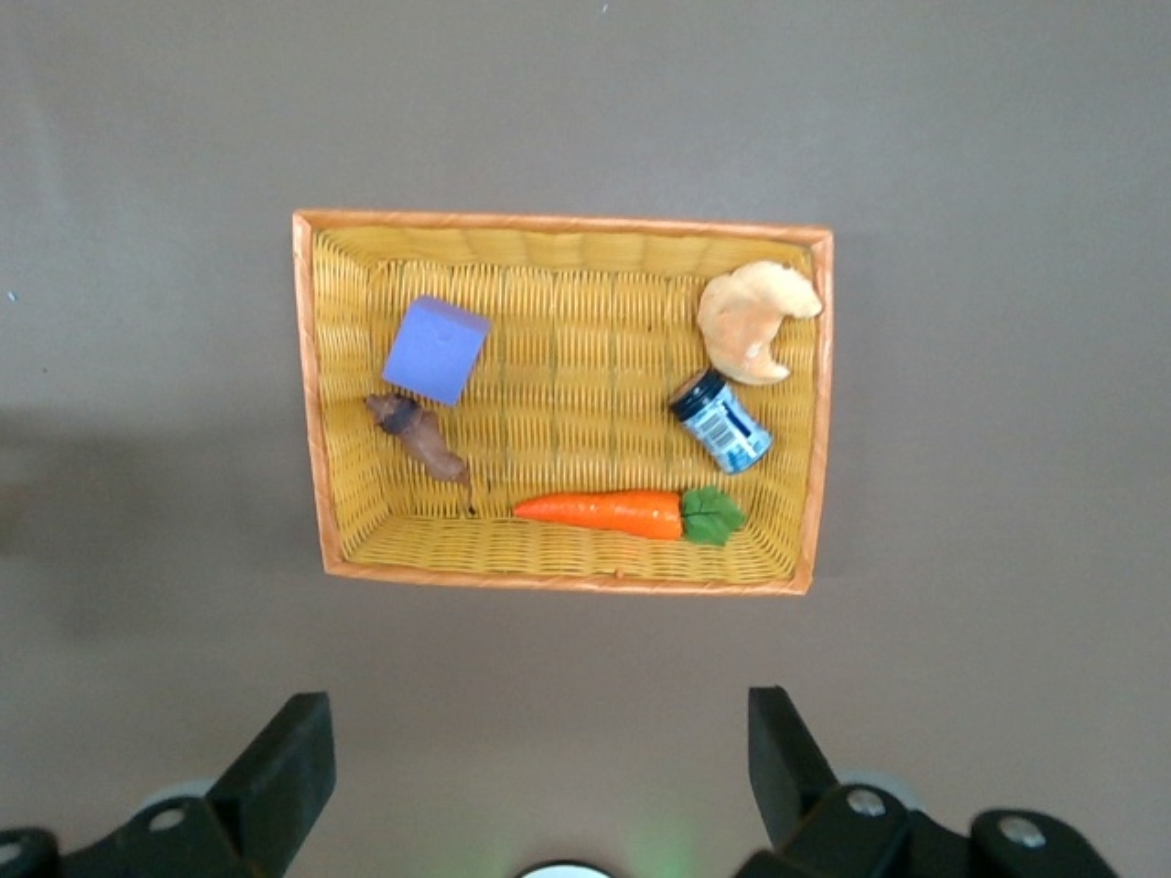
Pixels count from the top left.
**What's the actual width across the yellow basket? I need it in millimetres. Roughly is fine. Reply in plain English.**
The real width of the yellow basket is roughly 396 mm.

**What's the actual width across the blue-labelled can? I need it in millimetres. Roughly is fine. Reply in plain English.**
The real width of the blue-labelled can is roughly 43 mm.

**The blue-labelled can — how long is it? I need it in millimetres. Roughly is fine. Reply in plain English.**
Judging from the image, the blue-labelled can is about 83 mm long.

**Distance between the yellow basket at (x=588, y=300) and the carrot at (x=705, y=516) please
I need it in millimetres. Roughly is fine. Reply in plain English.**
The distance from the yellow basket at (x=588, y=300) to the carrot at (x=705, y=516) is 201 mm.

